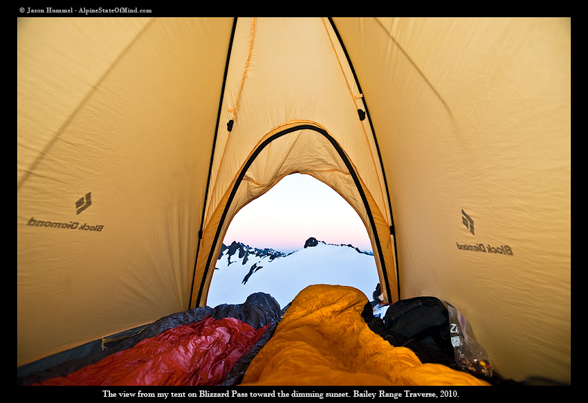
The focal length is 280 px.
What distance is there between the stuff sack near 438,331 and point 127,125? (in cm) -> 135.7
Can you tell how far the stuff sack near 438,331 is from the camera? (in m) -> 0.982
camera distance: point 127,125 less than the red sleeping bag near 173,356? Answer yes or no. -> No.
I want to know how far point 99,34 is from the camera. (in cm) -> 88.5
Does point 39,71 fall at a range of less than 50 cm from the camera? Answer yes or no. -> No.
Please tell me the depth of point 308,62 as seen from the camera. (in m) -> 1.436
